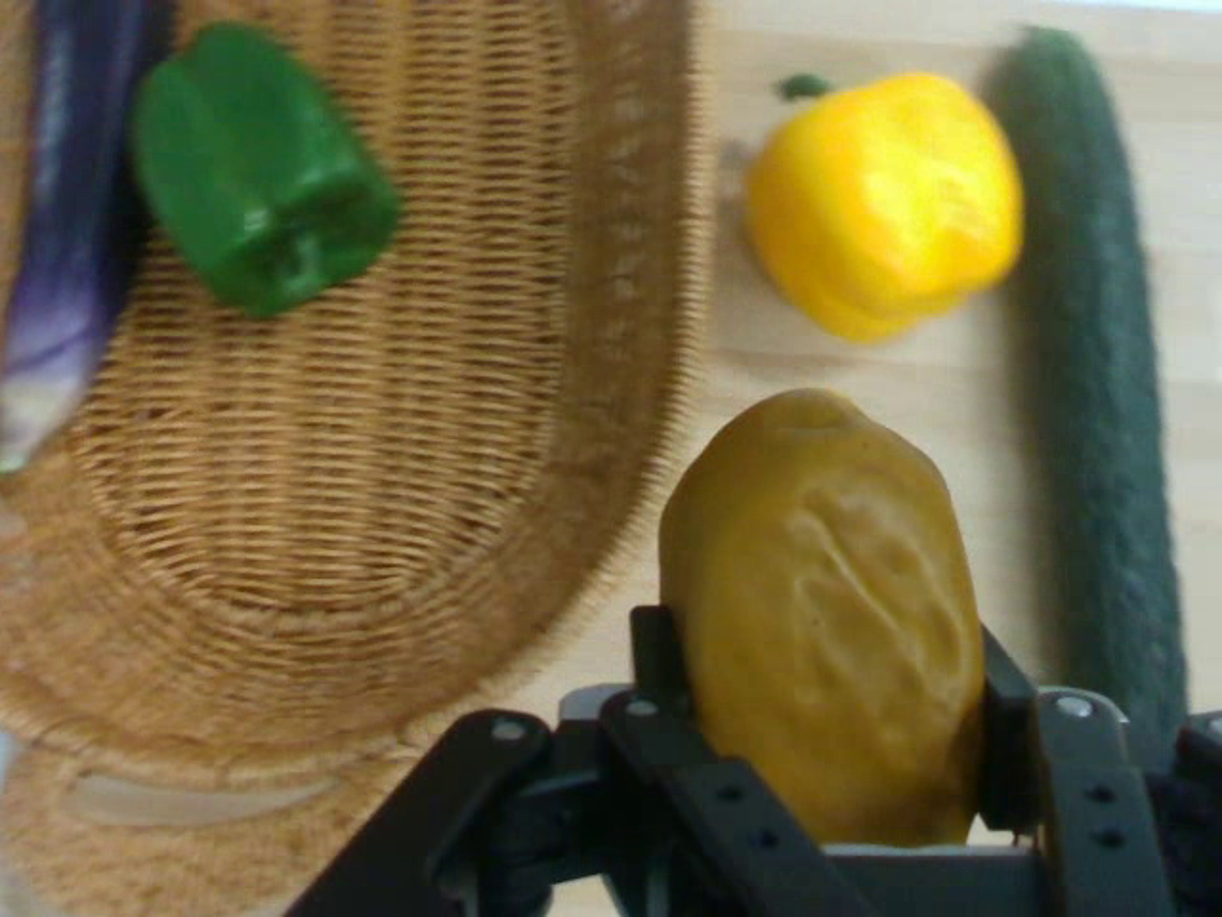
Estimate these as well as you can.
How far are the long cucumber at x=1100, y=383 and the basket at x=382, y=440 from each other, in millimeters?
235

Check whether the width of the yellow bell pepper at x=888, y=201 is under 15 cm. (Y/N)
Y

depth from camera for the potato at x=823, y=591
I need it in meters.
0.15

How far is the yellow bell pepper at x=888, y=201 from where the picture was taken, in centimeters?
34

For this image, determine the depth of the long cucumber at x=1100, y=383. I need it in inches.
14

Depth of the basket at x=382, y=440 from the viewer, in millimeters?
401

